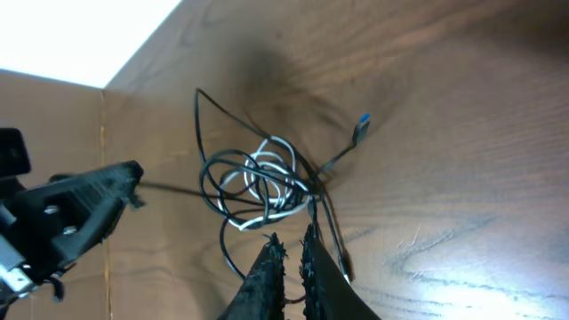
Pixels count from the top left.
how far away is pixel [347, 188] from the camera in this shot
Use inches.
approx. 13.9 inches
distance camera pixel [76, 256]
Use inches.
approx. 9.0 inches
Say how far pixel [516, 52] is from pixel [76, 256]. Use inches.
approx. 16.0 inches
